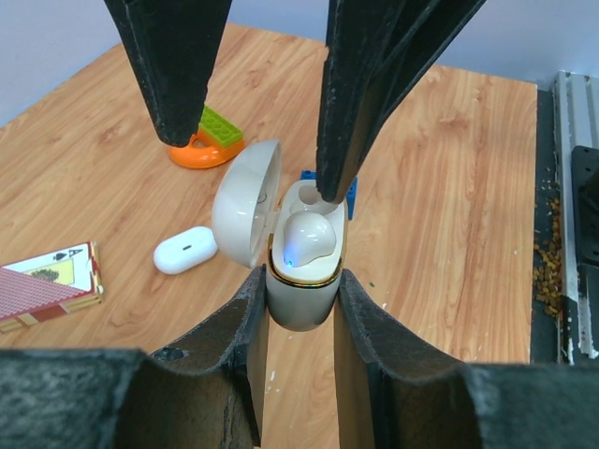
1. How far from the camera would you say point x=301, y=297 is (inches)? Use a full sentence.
The z-distance from the camera to point x=301, y=297 is 4.3 in.
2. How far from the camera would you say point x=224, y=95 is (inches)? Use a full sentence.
The z-distance from the camera to point x=224, y=95 is 24.4 in.
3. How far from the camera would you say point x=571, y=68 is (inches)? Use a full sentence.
The z-distance from the camera to point x=571, y=68 is 26.2 in.
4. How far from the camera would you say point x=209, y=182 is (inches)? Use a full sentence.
The z-distance from the camera to point x=209, y=182 is 19.8 in.
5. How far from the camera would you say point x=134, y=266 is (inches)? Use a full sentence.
The z-distance from the camera to point x=134, y=266 is 16.7 in.
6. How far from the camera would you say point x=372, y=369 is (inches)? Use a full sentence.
The z-distance from the camera to point x=372, y=369 is 2.6 in.
